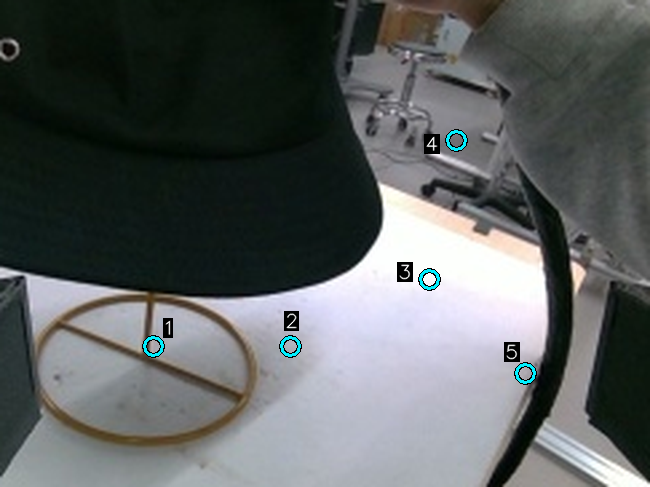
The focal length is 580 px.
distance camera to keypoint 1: 16.8 inches
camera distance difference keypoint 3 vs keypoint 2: 6.3 inches
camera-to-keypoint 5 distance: 20.3 inches
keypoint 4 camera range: 136.6 inches
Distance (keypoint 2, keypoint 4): 124.7 inches
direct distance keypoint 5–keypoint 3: 5.8 inches
